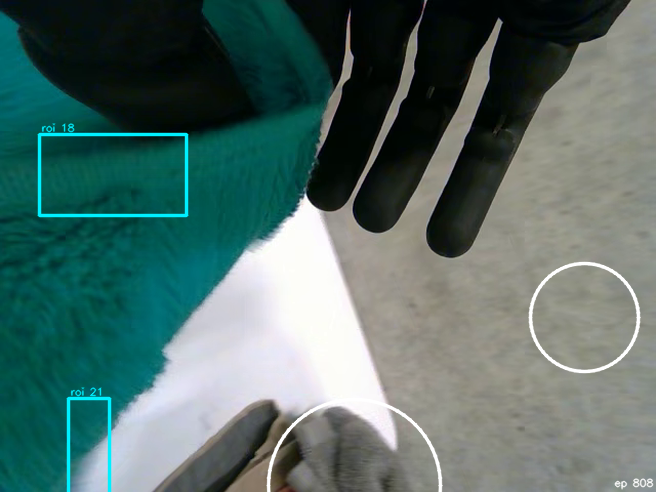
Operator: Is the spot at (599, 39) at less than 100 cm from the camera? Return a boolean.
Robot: true
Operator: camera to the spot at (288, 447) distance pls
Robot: 39.1 cm
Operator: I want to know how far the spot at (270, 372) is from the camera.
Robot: 50.2 cm
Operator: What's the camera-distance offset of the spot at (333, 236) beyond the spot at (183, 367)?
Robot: 35.5 cm
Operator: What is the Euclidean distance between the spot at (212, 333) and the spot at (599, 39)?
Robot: 60.8 cm
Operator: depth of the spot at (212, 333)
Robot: 44.5 cm
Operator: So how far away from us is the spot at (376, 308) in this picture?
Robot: 73.4 cm
